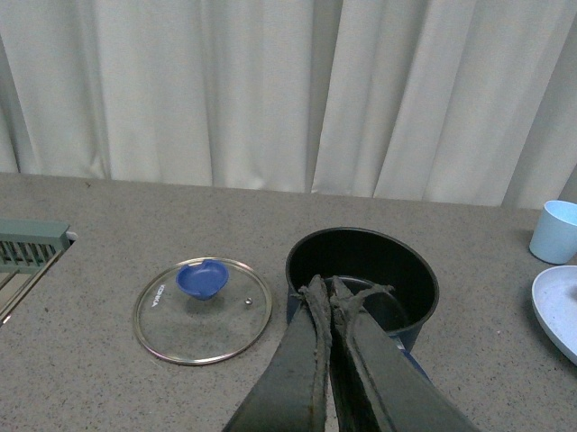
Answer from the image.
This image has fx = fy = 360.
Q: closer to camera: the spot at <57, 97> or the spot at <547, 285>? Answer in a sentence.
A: Of the spot at <547, 285> and the spot at <57, 97>, the one nearer the lens is the spot at <547, 285>.
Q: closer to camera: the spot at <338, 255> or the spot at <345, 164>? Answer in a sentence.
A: Of the spot at <345, 164> and the spot at <338, 255>, the one nearer the lens is the spot at <338, 255>.
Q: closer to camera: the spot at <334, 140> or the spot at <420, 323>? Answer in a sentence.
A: Of the spot at <420, 323> and the spot at <334, 140>, the one nearer the lens is the spot at <420, 323>.
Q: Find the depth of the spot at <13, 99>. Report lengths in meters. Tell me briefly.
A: The depth of the spot at <13, 99> is 0.649 m.
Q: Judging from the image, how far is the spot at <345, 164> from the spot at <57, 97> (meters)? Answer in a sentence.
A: The direct distance between the spot at <345, 164> and the spot at <57, 97> works out to 0.529 m.
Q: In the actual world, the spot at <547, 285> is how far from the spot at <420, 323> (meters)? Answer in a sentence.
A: The distance from the spot at <547, 285> to the spot at <420, 323> is 0.294 m.
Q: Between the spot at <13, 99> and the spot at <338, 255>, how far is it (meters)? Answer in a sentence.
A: The actual distance between the spot at <338, 255> and the spot at <13, 99> is close to 0.648 m.
